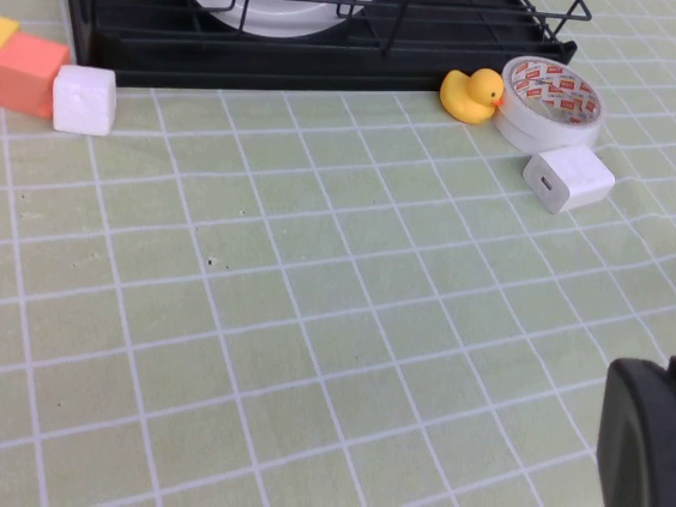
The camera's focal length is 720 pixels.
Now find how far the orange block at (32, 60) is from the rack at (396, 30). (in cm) 26.0
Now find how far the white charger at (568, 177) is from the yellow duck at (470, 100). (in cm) 10.4
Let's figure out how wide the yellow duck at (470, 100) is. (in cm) 5.0
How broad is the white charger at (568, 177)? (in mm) 61
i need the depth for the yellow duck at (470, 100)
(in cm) 58.9
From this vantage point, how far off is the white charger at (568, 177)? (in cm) 54.8
